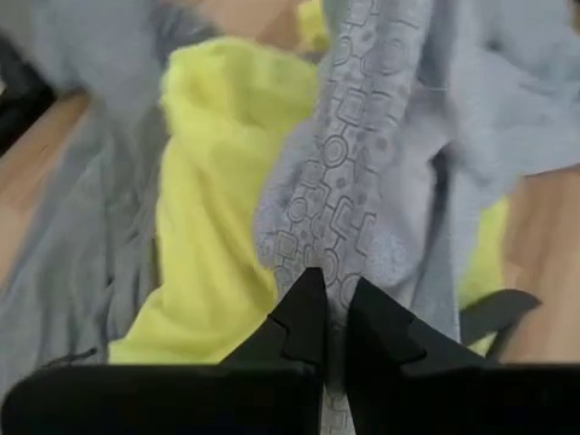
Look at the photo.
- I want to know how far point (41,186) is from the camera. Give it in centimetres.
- I'd say 28.6cm.
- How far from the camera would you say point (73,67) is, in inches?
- Point (73,67) sits about 11.0in away.
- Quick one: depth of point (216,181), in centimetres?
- The camera is 23.2cm from point (216,181).
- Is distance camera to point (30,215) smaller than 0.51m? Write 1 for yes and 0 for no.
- 1
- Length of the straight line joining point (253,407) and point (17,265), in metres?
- About 0.291m apart.
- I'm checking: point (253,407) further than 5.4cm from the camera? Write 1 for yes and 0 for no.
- 0
